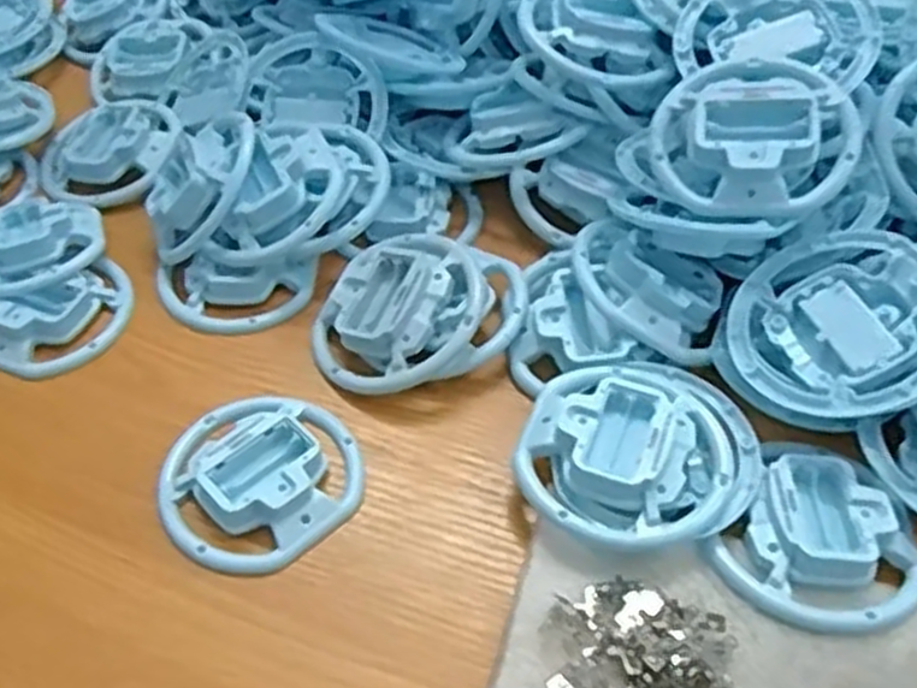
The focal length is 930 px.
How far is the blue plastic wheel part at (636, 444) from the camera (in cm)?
45.5
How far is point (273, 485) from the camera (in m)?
0.470
